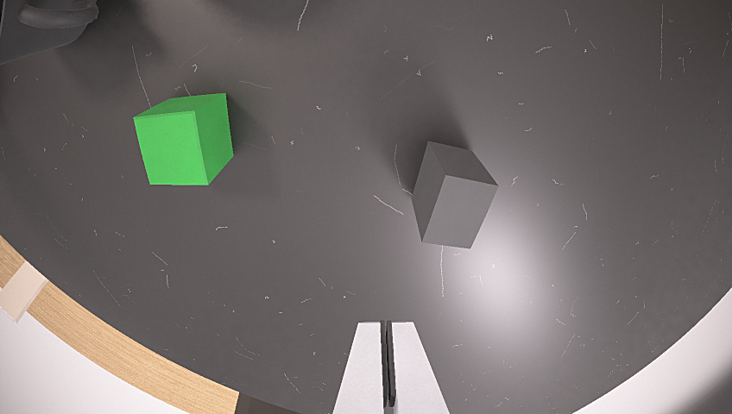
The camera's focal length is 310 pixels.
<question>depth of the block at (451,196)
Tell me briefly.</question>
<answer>0.151 metres or so.</answer>
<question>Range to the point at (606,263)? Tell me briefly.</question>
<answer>About 0.247 metres.</answer>
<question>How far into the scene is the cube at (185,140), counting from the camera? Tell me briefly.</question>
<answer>Close to 0.139 metres.</answer>
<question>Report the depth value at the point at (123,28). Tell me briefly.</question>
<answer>About 0.136 metres.</answer>
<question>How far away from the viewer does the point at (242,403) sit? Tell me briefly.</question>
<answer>Roughly 1.304 metres.</answer>
